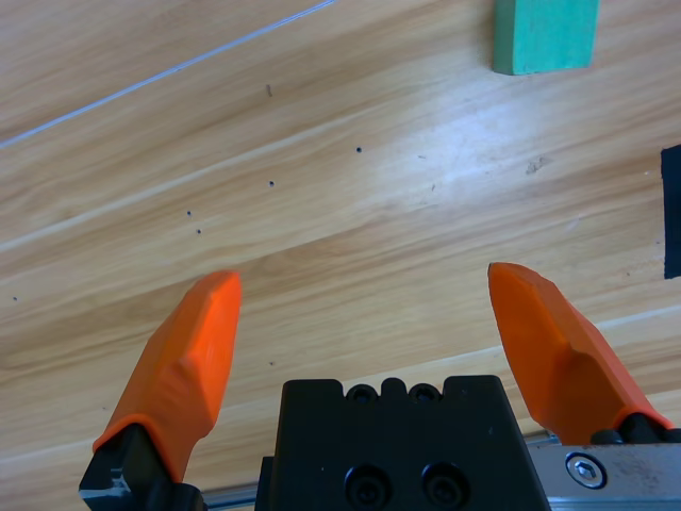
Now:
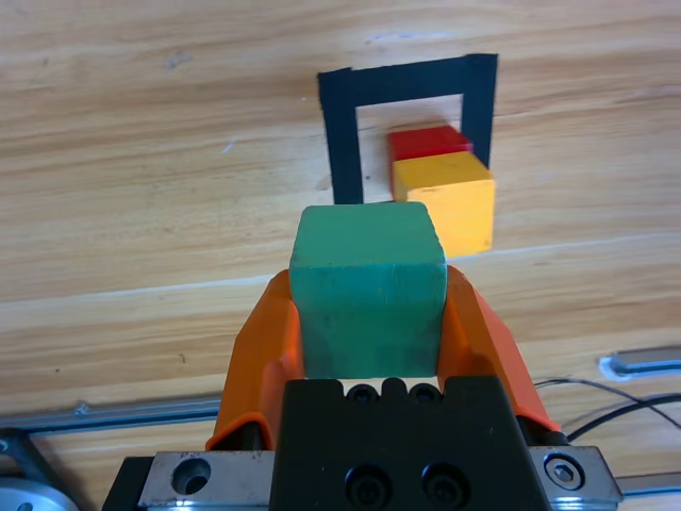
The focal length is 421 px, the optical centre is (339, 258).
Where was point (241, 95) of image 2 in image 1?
[590, 180]
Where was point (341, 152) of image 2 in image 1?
[676, 209]
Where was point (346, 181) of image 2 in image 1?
[679, 232]
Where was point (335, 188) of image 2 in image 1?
[668, 240]
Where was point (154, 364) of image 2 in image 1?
hidden
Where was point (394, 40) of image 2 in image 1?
out of view
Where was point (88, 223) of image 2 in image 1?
[445, 303]
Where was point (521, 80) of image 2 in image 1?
out of view
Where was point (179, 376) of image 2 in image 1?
hidden
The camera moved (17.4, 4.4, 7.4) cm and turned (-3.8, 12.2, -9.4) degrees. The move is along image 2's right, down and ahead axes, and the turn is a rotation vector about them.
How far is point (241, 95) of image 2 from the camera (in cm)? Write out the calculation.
In image 1: (590, 180)
Lens distortion: small
Corrected for the turn = (590, 180) rotated by (3.8, -12.2, 9.4) degrees = (493, 192)
Shift in x = 493 − 241 = 252 px
Pixels from centre = 493 − 339 = 154 px
Depth = (focal length × move right − pixels from centre × move ahead) / shift = (421 × 17.4 − 154 × 7.4) / 252 = (7325.4 − 1139.6) / 252 = 6185.8 / 252 = 24.5 cm
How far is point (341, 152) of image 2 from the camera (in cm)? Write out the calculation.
In image 1: (676, 209)
Lens distortion: small
Corrected for the turn = (676, 209) rotated by (3.8, -12.2, 9.4) degrees = (555, 231)
Shift in x = 555 − 341 = 214 px
Pixels from centre = 555 − 339 = 216 px
Depth = (focal length × move right − pixels from centre × move ahead) / shift = (421 × 17.4 − 216 × 7.4) / 214 = (7325.4 − 1598.4) / 214 = 5727 / 214 = 26.8 cm
